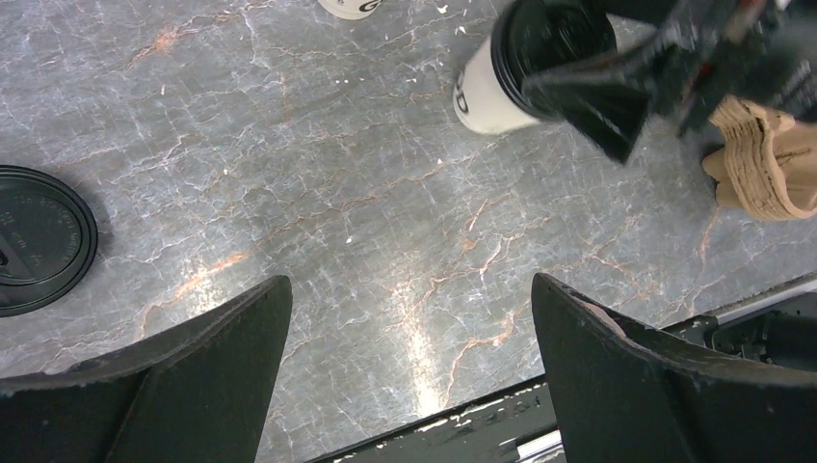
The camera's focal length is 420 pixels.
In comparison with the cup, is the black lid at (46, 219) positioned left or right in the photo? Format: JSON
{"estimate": "left"}

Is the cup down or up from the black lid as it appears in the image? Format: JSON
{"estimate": "up"}

